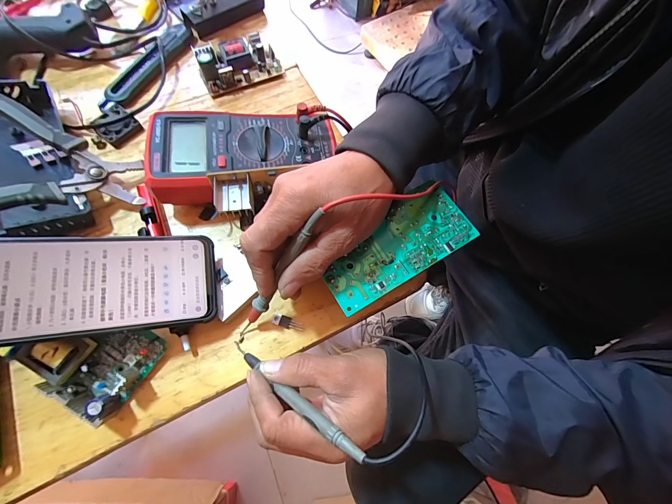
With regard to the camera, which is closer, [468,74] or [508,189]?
[468,74]

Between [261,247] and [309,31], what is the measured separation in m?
1.353

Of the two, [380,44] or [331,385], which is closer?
[331,385]

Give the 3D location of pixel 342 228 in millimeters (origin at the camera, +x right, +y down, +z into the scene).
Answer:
(5, -17, 233)

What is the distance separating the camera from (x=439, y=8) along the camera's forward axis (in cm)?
29.8

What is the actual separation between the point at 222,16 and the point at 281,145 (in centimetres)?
25.2

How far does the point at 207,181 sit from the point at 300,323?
0.156 metres

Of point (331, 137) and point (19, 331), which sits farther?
point (331, 137)

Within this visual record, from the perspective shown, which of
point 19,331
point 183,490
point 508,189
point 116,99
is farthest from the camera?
point 183,490

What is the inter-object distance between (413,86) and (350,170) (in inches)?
3.73

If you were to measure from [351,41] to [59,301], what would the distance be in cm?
135.9

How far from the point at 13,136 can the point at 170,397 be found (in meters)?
0.315

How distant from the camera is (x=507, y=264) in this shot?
42.2cm

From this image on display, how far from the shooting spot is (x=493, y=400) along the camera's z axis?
9.16 inches

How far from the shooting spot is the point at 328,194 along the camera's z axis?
222mm

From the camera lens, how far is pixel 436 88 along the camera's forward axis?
9.98 inches

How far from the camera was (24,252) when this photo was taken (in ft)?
0.763

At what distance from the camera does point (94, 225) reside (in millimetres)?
320

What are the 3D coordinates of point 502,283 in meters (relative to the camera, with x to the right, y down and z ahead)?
(0.220, 0.042, 0.423)

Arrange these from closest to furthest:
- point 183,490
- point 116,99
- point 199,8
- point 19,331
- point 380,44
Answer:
point 19,331
point 116,99
point 199,8
point 183,490
point 380,44

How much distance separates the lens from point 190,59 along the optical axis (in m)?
0.412

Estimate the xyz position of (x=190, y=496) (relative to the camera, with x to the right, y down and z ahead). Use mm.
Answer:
(-259, 435, 567)

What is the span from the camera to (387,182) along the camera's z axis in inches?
9.84
